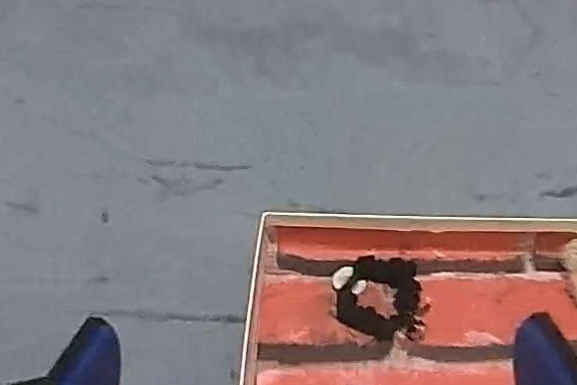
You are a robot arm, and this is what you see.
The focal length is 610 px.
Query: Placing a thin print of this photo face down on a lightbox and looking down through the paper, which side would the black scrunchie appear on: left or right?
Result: left
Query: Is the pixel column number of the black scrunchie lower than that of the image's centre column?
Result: no
